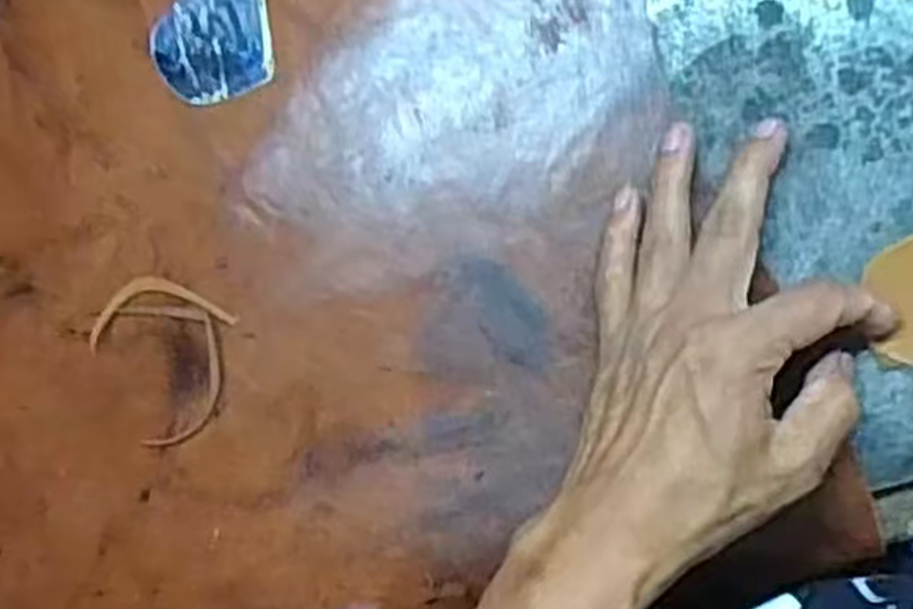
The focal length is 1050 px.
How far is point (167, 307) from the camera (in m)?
0.457
